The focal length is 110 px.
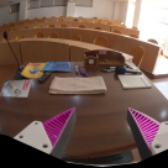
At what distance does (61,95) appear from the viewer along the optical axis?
2.233 feet

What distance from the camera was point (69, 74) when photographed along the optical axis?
89.1cm

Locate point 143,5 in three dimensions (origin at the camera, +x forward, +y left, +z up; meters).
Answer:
(3.850, -2.983, 4.040)

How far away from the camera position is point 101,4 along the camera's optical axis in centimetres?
581.9

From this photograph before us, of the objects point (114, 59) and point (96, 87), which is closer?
point (96, 87)

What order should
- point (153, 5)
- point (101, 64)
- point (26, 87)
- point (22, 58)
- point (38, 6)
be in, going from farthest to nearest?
1. point (38, 6)
2. point (153, 5)
3. point (22, 58)
4. point (101, 64)
5. point (26, 87)

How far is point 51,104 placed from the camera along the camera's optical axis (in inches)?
24.27

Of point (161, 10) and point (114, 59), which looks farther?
point (161, 10)

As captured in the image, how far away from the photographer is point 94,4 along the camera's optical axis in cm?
579.4

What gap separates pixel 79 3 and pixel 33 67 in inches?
273.27

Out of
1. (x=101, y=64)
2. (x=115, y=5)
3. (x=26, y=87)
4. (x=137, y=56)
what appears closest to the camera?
(x=26, y=87)

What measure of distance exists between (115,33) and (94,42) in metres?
0.683

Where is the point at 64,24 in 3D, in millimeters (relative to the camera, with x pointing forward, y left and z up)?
(4169, 935, 2555)

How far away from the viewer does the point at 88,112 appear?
1.886 feet

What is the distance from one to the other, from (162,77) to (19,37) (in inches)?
201.60

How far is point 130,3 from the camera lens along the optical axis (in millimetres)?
4797

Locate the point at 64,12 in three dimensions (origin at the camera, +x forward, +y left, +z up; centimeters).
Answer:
(604.7, 149.3, 463.6)

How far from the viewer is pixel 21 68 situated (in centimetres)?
86.7

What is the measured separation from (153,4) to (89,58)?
5695 mm

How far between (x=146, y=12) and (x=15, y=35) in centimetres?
645.9

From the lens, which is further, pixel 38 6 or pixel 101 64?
pixel 38 6

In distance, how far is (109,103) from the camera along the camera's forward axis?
0.634 meters

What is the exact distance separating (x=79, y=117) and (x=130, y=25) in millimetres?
6928
